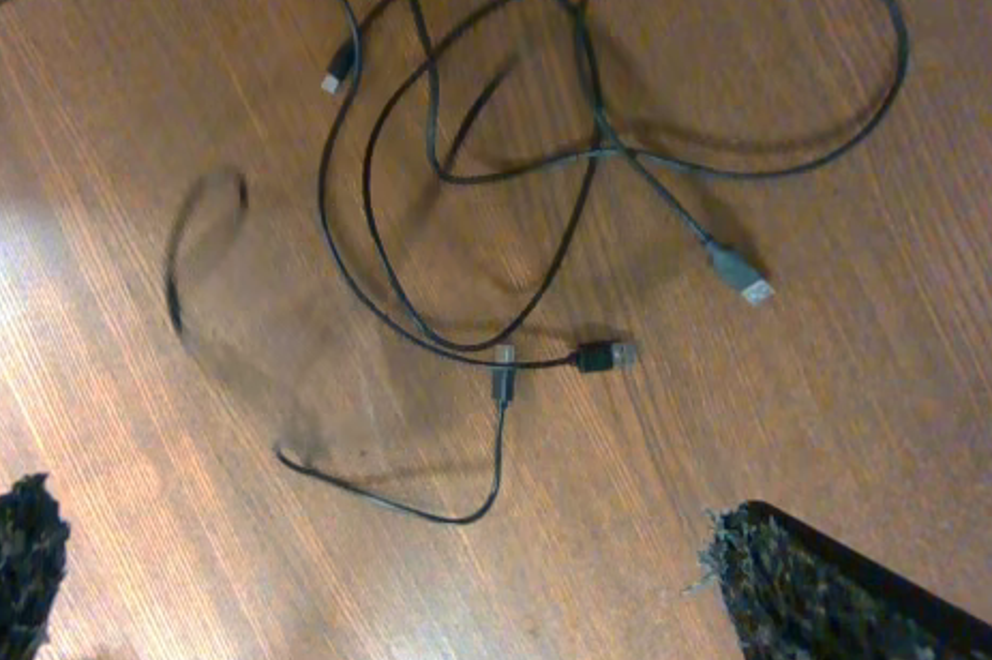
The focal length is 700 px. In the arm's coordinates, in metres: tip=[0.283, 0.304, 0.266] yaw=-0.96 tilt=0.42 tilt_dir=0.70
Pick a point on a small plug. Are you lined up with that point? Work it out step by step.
Small plug: at (731, 264)
Going straight down, the gripper lands at: (423, 327)
Gap right in the image ≈ 0.160 m
Gap up in the image ≈ 0.036 m
Image right, in the arm's axes = (cos(yaw), sin(yaw)) = (cos(-0.96), sin(-0.96)) = (0.574, -0.819)
Image up, in the arm's axes = (-sin(yaw), cos(yaw)) = (0.819, 0.574)
Move = gap right × image right + gap up × image up = 0.160 × (0.574, -0.819) + 0.036 × (0.819, 0.574) = (0.121, -0.110) m
Goal = tip + move = (0.283, 0.304) + (0.121, -0.110) = (0.404, 0.194) m
Length of the move = √(0.121² + (-0.110)²) = 0.164 m
Lined up (within 0.02 m)? 0.164 ≥ 0.02, so no
